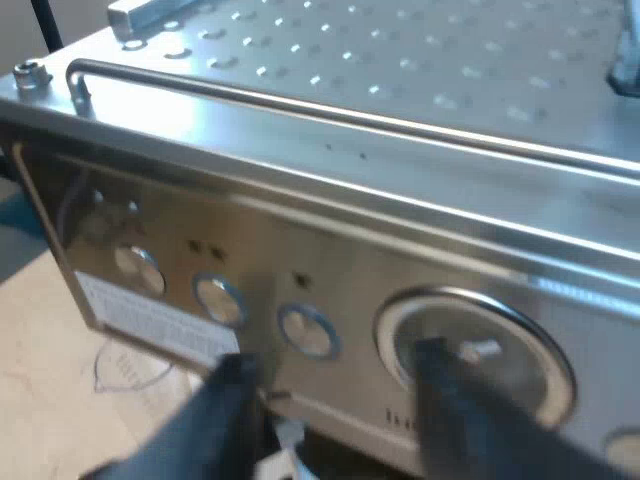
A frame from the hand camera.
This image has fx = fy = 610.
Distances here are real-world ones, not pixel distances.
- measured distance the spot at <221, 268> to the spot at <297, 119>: 2 in
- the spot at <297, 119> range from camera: 6 in
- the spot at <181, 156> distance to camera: 6 in
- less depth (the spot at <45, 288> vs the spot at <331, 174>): the spot at <331, 174>
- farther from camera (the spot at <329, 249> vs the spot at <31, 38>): the spot at <31, 38>
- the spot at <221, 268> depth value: 7 in
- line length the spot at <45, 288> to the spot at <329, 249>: 21 in
